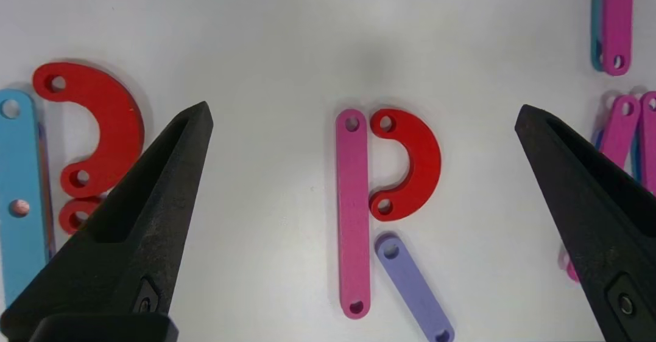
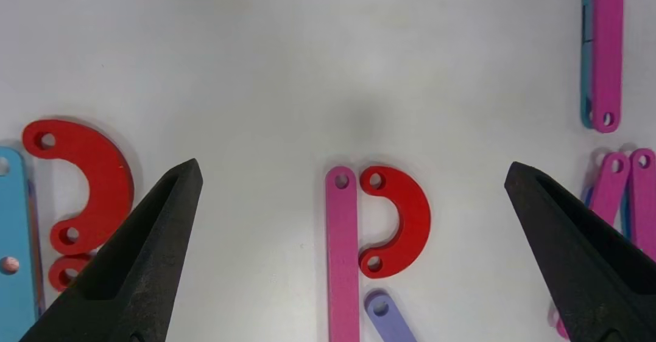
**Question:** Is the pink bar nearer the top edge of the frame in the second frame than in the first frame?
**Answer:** No.

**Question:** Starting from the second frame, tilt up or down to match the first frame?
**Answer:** Down.

